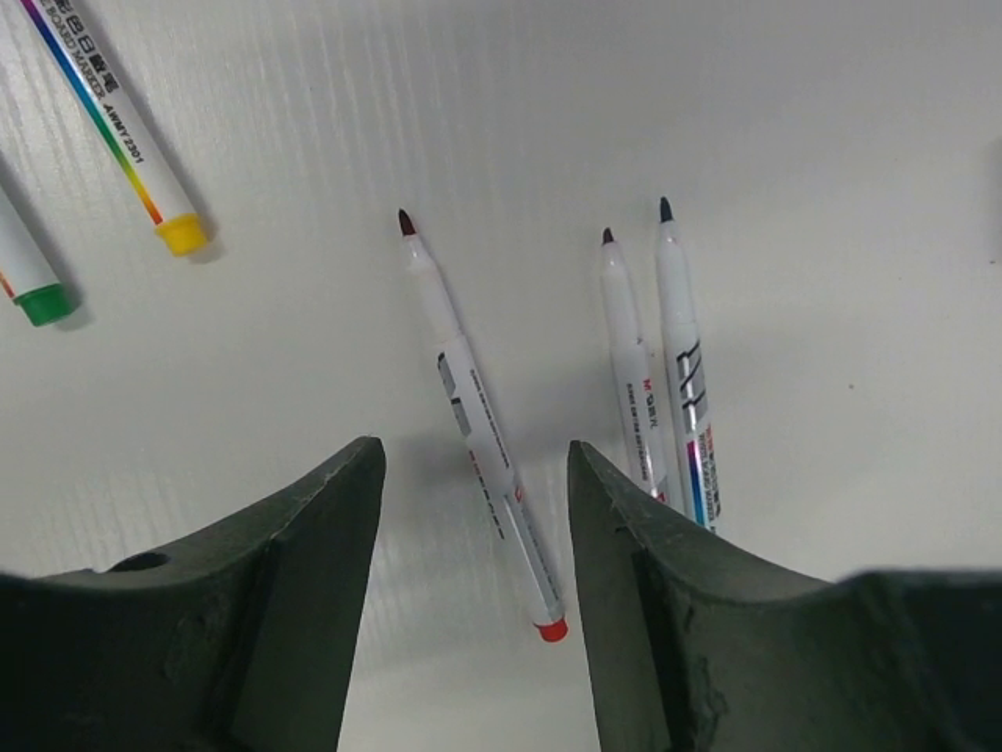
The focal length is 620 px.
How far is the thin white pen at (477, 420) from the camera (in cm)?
18.6
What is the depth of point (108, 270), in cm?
15.2
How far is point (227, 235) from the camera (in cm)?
15.5
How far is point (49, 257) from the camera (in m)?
0.149
